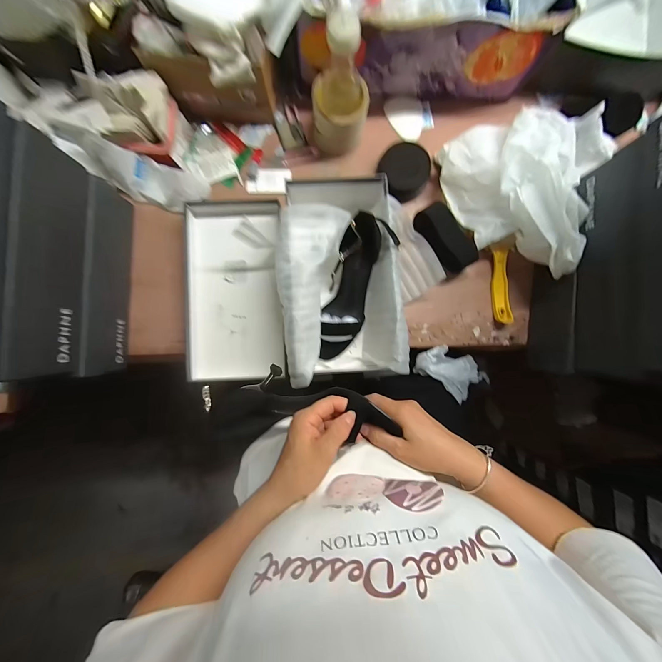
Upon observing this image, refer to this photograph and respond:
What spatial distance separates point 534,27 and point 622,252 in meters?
0.331

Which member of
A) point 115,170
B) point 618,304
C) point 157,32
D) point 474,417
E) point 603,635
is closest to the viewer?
point 603,635

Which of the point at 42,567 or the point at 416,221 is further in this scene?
the point at 42,567

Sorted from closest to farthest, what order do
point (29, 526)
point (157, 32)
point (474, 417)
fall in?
point (157, 32) < point (474, 417) < point (29, 526)

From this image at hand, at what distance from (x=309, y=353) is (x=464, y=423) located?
100.4 cm

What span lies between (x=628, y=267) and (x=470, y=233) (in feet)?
0.666

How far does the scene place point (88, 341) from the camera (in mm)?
416

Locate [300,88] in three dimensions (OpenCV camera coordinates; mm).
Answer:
(-55, -433, 504)

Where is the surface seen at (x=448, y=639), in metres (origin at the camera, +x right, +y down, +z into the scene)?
(0.069, 0.182, 0.167)

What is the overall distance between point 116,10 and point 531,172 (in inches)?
25.48

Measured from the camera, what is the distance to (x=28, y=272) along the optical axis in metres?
0.336

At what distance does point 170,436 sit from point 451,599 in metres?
1.263

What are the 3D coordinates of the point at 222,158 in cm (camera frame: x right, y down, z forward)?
(-19.3, -30.8, 50.4)

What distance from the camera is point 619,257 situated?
1.174ft

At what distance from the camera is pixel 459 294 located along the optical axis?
51.5 cm

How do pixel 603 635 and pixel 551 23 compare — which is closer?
pixel 603 635

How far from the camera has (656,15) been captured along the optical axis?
1.638 feet

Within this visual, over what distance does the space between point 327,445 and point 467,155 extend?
1.570ft

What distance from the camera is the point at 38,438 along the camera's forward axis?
3.846ft

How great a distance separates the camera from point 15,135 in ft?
1.044

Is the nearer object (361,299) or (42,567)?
(361,299)

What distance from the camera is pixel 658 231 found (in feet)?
1.031

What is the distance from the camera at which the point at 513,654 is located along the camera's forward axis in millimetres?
160
